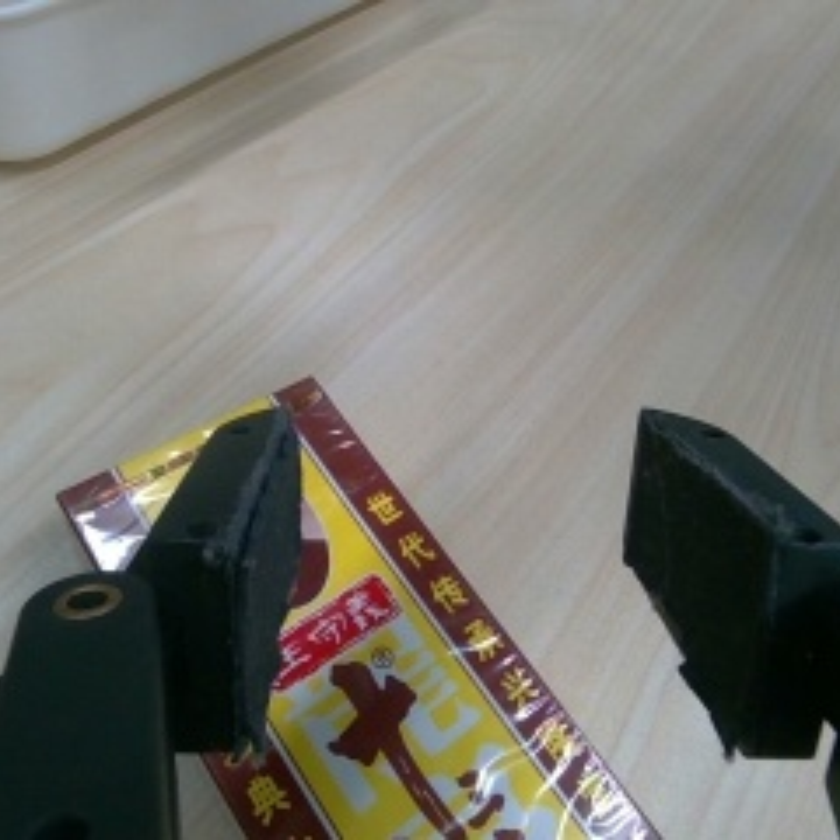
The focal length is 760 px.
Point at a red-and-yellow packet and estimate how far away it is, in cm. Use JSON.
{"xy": [428, 740], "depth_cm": 13.2}
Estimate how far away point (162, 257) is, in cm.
21.0
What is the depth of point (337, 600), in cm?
14.2
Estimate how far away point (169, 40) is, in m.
0.22
